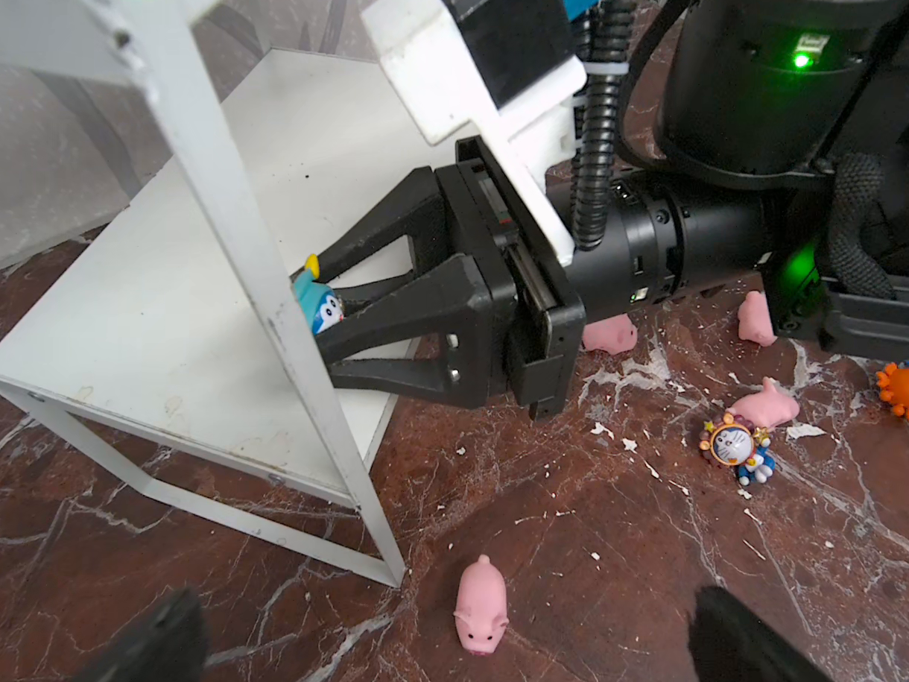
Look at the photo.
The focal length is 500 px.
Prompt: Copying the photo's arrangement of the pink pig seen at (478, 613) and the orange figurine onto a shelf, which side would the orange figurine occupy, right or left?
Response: Right

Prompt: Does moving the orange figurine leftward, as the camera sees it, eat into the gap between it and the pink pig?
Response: Yes

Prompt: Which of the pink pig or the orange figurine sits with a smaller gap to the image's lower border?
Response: The pink pig

